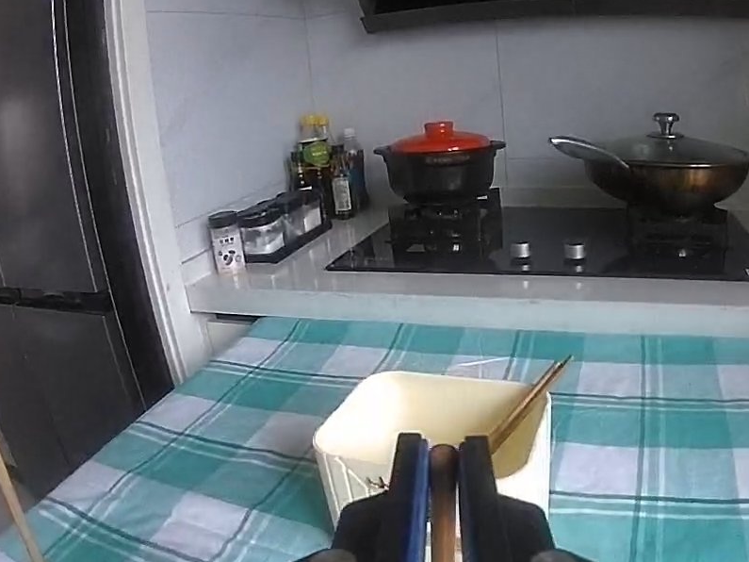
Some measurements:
<question>the red-lidded pot at pixel [435, 164], width
(in inches) A rough figure will do.</question>
<answer>8</answer>
<question>Could you tell me how far apart the wok at pixel [671, 173] and the red-lidded pot at pixel [435, 164] really are? (in inches) A rough figure will do.</question>
<answer>16</answer>
<question>Which is closer to the camera if you compare the wok at pixel [671, 173] and the dark refrigerator at pixel [6, 173]?</question>
<answer>wok</answer>
